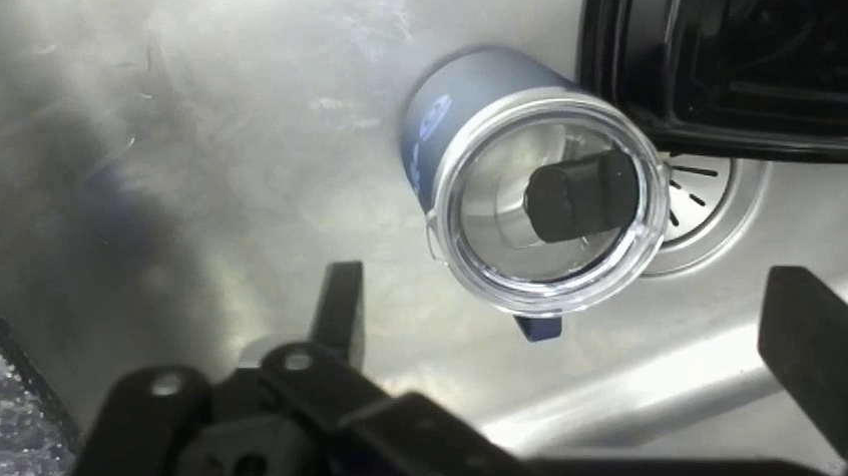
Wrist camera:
Which vertical rule-of-thirds line is the drain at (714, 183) nearer to: right or left?
right
Horizontally speaking, is the lid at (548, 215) between the drain and the left edge of the image?
yes
